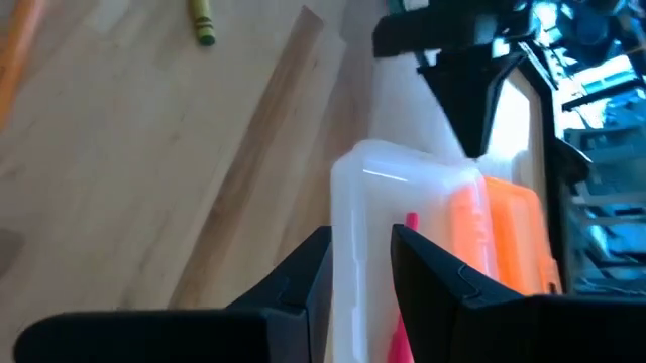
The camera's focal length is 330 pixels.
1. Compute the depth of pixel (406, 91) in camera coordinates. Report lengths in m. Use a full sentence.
In camera coordinates, pixel (406, 91) has a depth of 0.290 m.
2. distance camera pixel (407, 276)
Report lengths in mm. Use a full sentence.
Pixel (407, 276) lies at roughly 84 mm from the camera.
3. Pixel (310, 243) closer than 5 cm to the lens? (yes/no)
no
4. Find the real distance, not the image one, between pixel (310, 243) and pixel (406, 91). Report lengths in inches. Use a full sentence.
Pixel (310, 243) and pixel (406, 91) sit about 9.3 in from each other.
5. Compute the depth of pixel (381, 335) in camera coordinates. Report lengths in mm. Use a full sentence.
Relative to the camera, pixel (381, 335) sits at a depth of 213 mm.
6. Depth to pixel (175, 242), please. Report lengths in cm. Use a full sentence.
Relative to the camera, pixel (175, 242) sits at a depth of 15.0 cm.
